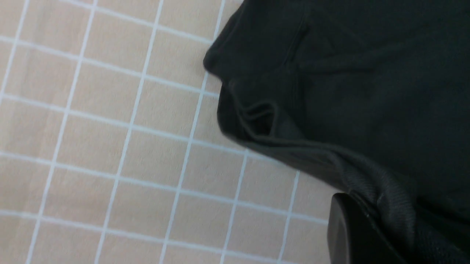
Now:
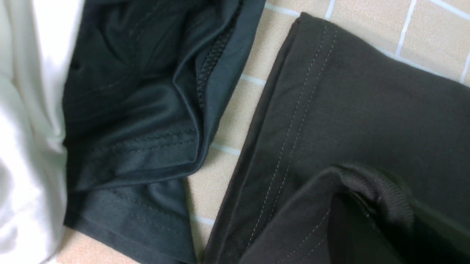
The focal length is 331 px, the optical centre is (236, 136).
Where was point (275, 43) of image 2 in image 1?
out of view
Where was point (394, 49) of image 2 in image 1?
out of view
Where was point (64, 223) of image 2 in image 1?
out of view
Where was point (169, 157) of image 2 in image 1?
out of view
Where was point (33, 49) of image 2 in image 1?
out of view
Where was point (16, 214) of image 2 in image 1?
out of view
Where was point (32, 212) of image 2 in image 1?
out of view
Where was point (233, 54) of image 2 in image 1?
out of view
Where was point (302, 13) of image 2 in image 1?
out of view
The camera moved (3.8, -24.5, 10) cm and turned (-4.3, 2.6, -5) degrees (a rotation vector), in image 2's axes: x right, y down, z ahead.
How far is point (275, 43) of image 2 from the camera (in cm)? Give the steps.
In image 1: out of view, so can't triangulate
Depth ~ 16.9 cm
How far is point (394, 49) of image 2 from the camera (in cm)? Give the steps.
In image 1: out of view, so can't triangulate
Depth ~ 18.6 cm
